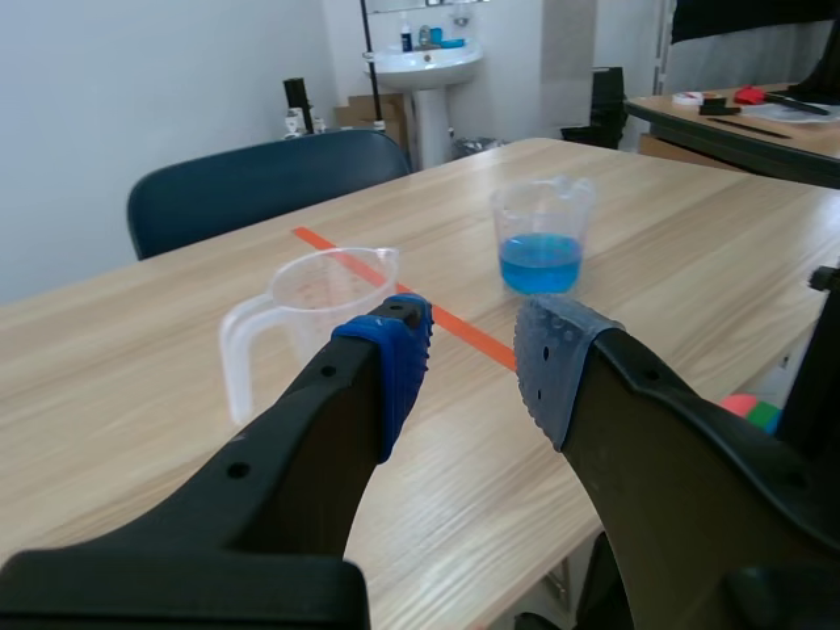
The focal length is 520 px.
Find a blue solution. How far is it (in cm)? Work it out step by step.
Pixel: (541, 263)
Edge pixels: (500, 263), (580, 263)
Span in the image = 580 - 500 = 80 px
Actual span: about 7.3 cm
Depth = focal length * actual span / span in the image = 520 * 7.3 / 80 = 47.5 cm
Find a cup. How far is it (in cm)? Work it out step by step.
Pixel: (541, 215)
Edge pixels: (496, 234), (586, 234)
Span in the image = 586 - 496 = 90 px
Actual span: about 7.9 cm
Depth = focal length * actual span / span in the image = 520 * 7.9 / 90 = 45.6 cm
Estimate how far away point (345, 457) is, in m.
0.102
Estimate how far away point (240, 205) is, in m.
0.776
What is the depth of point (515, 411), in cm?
36.2
